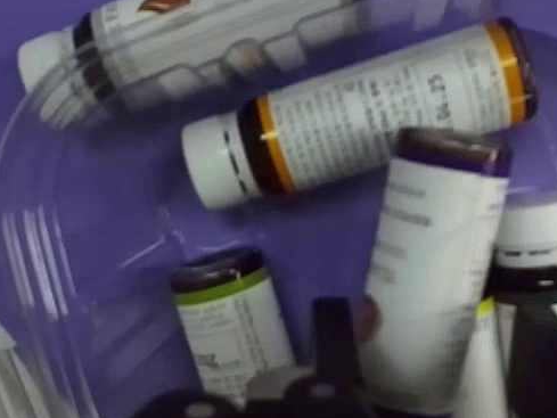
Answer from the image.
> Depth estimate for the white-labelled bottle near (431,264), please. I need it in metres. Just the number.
0.154
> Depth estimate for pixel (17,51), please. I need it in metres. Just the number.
0.192
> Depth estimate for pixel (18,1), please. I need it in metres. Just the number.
0.207
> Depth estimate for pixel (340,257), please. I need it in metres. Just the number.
0.208
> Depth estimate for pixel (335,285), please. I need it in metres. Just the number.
0.209
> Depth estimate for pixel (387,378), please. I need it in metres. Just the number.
0.159
